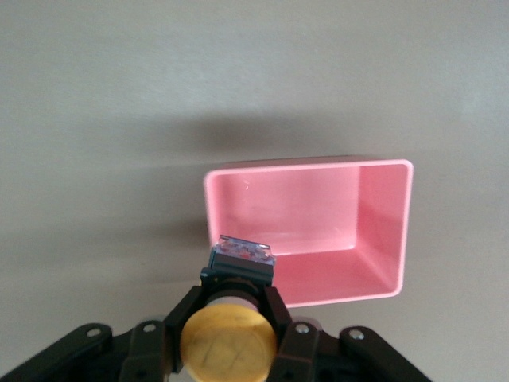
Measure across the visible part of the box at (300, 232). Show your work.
Physical size ≈ 14.7 cm
Edges: (209, 237), (406, 227)
Size in the image = √((406 − 209)² + (237 − 227)²) = 197 px
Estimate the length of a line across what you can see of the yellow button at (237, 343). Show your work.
Physical size ≈ 3.6 cm
Edges: (180, 343), (275, 343)
Size in the image = 275 − 180 = 95 px
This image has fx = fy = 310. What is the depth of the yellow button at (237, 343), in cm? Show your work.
Depth = focal length × physical size ÷ size in the image = 310 × 3.6 ÷ 95 = 11.7 cm
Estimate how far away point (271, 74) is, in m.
0.259
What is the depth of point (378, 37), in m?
0.261
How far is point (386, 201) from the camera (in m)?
0.249
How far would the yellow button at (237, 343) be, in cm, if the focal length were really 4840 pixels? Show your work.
Depth = focal length × physical size ÷ size in the image = 4840 × 3.6 ÷ 95 = 183.4 cm
